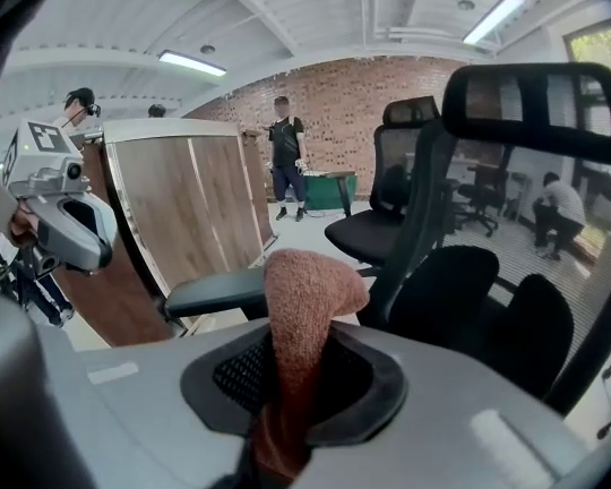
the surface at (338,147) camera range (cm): 265.3
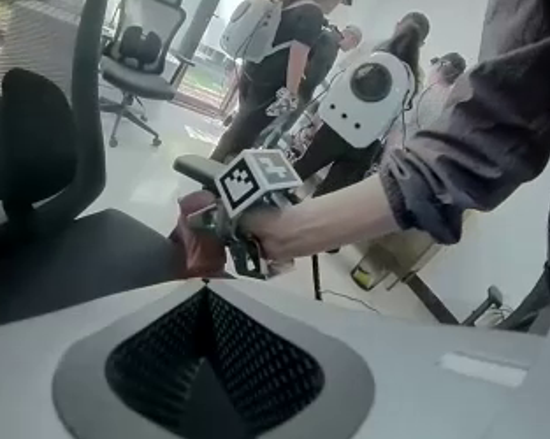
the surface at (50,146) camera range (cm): 33.1
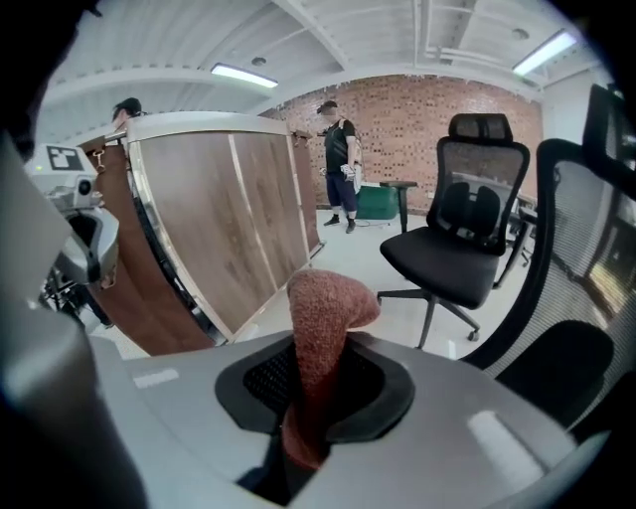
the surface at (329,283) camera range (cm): 8.7
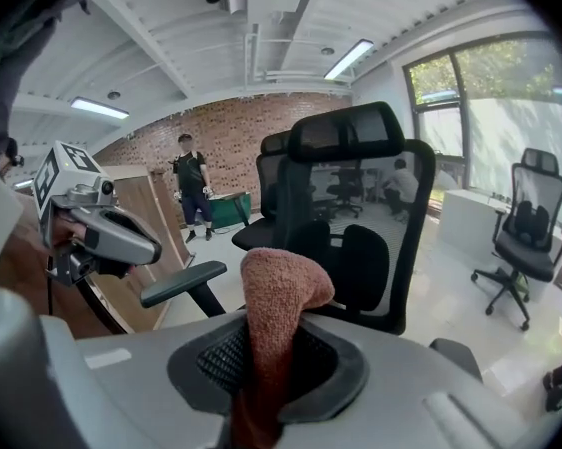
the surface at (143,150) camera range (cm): 238.7
